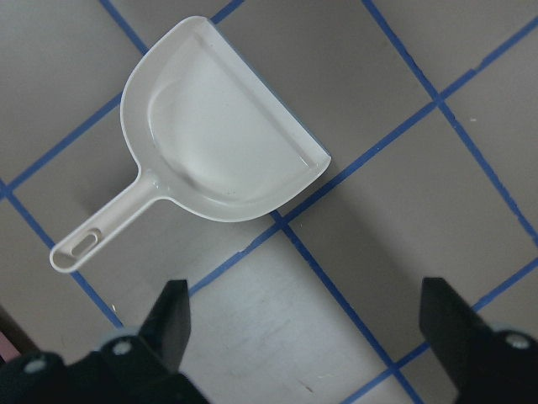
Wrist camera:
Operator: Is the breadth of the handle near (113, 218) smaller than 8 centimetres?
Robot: yes
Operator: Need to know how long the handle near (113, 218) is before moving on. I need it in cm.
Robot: 15.7 centimetres
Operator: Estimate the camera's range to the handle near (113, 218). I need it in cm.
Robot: 44.4 centimetres
